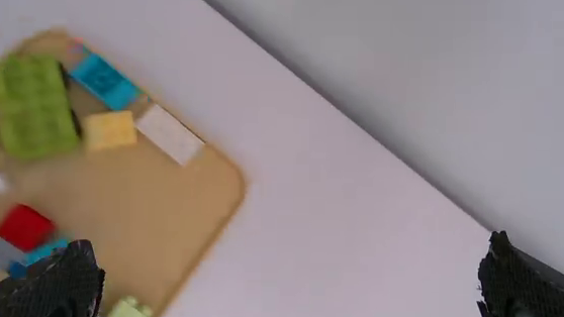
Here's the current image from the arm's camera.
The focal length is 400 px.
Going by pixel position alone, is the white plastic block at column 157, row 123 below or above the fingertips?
In the image, the white plastic block at column 157, row 123 is above the fingertips.
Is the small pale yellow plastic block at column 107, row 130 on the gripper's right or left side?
From what I can see, left.
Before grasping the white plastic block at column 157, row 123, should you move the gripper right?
no
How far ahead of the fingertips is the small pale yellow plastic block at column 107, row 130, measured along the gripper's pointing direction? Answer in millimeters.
Looks like 258 millimeters.
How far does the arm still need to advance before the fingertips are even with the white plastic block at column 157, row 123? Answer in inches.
Around 11.1 inches to go.
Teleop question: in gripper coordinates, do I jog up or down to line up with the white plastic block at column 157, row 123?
For pointing at the white plastic block at column 157, row 123, the required vertical shift in the gripper frame is down.
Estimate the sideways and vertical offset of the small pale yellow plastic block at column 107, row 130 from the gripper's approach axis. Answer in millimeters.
Move 168 millimeters to the left and 97 millimeters down.
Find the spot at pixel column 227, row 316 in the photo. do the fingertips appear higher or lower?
The fingertips are higher in the photo.
